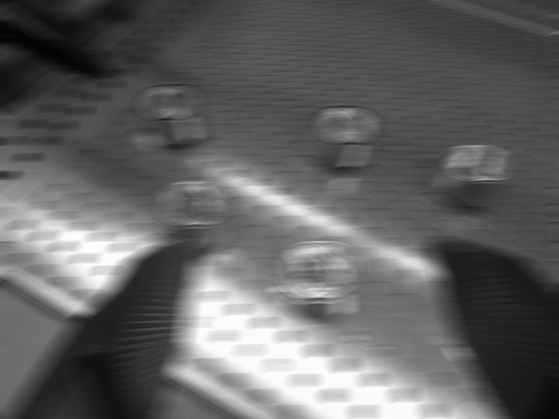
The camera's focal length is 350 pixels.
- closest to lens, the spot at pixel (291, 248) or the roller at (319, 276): The roller at (319, 276)
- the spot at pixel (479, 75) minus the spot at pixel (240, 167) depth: 2.7 in
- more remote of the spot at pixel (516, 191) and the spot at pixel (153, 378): The spot at pixel (516, 191)
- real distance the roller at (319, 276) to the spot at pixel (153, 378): 4.8 in
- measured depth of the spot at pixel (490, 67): 12.8 in
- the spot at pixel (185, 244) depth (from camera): 3.8 in
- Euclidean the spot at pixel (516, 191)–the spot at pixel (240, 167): 8.1 in
